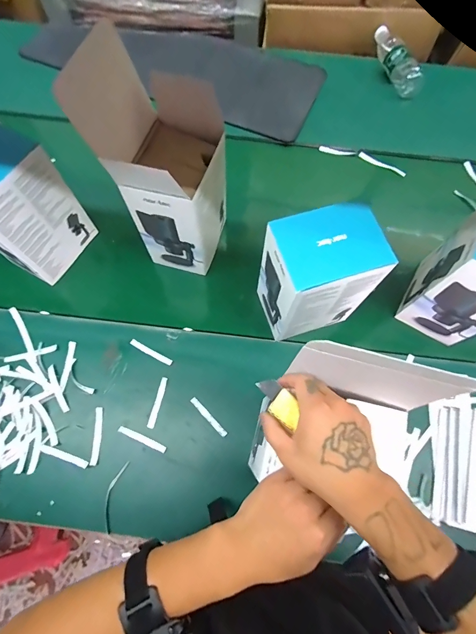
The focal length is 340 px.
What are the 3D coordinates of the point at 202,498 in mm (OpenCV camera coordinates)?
(-57, 289, 533)

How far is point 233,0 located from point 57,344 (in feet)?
4.153

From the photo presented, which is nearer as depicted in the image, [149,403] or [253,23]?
[149,403]

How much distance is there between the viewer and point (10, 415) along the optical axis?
58.7cm

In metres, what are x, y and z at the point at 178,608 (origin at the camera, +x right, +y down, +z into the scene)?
(-0.052, 0.254, 0.292)

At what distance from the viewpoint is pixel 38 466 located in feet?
1.821

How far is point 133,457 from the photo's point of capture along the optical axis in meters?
0.566

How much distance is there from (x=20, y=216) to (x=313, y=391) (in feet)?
1.723

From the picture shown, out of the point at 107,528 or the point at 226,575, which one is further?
the point at 107,528

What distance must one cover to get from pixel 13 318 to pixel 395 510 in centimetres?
68.5

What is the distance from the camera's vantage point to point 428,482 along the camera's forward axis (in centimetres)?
56.5

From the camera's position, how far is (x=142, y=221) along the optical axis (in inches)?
22.22

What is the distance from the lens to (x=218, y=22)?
1.169 metres

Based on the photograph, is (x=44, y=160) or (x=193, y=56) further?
(x=193, y=56)

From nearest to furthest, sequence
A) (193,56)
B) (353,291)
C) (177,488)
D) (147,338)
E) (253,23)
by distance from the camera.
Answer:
(353,291) → (177,488) → (147,338) → (193,56) → (253,23)

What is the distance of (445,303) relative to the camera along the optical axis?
0.557 metres

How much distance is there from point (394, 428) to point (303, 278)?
352 mm

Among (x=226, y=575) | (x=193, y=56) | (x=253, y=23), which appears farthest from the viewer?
(x=253, y=23)

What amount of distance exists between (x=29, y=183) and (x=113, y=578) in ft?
1.770

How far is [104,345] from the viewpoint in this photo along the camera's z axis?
2.066 ft

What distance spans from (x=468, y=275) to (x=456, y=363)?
239mm

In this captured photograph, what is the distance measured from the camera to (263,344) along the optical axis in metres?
0.623

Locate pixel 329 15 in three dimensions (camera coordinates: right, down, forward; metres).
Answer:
(0.249, -0.816, 0.908)
